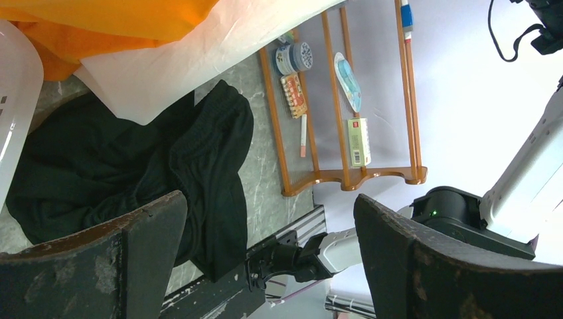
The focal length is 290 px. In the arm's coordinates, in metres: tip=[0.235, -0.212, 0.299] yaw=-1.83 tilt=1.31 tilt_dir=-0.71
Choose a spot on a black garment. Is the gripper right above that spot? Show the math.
Black garment: pixel (102, 163)
Where the gripper would land: (60, 198)
Error right in the image ~ 0.046 m
Error up in the image ~ 0.043 m
Image right, in the arm's axes = (cos(yaw), sin(yaw)) = (cos(-1.83), sin(-1.83)) = (-0.256, -0.967)
Image up, in the arm's axes = (-sin(yaw), cos(yaw)) = (0.967, -0.256)
Move = error right * image right + error up * image up = 0.046 * (-0.256, -0.967) + 0.043 * (0.967, -0.256) = (0.030, -0.055) m
New position = tip + move = (0.235, -0.212) + (0.030, -0.055) = (0.265, -0.267) m
Distance to move = sqrt(0.030**2 + (-0.055)**2) = 0.063 m
Lined up (within 0.02 m)? 0.063 >= 0.02, so no
